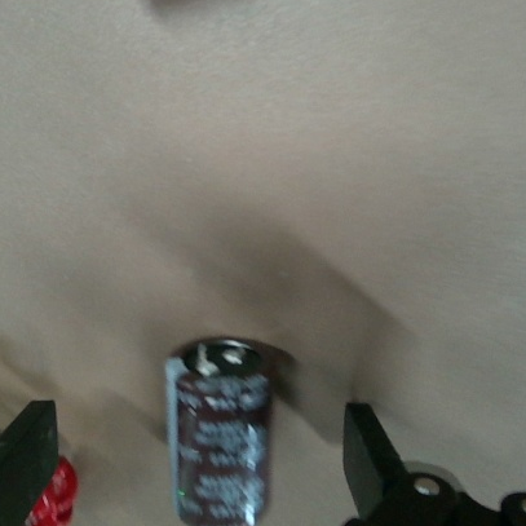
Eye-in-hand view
(1) How far are the pincers' tips from the capacitor at x=220, y=378? No need to be exact. Spell it out.
Solution: two inches
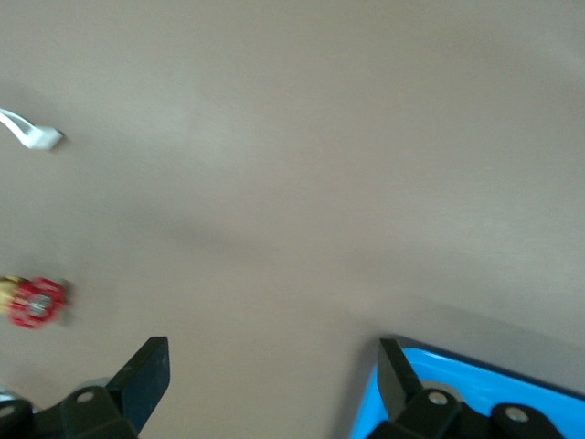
(2) How far are the pincers' tips from the white curved strip at x=35, y=137? No need to be exact. Spell it out.
Solution: fourteen inches
